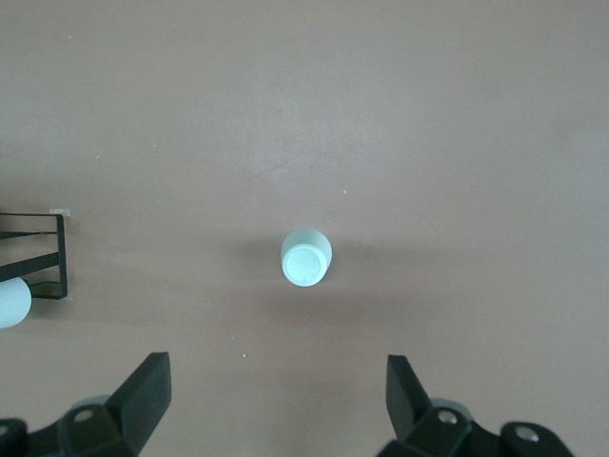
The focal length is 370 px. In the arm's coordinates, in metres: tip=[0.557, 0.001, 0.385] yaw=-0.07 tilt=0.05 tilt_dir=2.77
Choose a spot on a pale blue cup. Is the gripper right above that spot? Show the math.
Pale blue cup: pixel (305, 248)
Going straight down, the gripper lands at: (306, 252)
Error right in the image ~ 0.000 m
Error up in the image ~ 0.005 m
Image right, in the arm's axes = (cos(yaw), sin(yaw)) = (cos(-0.07), sin(-0.07)) = (0.998, -0.070)
Image up, in the arm's axes = (-sin(yaw), cos(yaw)) = (0.070, 0.998)
Move = error right * image right + error up * image up = 0.000 * (0.998, -0.070) + 0.005 * (0.070, 0.998) = (0.000, 0.005) m
Target = tip + move = (0.557, 0.001) + (0.000, 0.005) = (0.557, 0.006) m
Distance to move = sqrt(0.000**2 + 0.005**2) = 0.005 m
Lined up (within 0.02 m)? 0.005 < 0.02, so yes
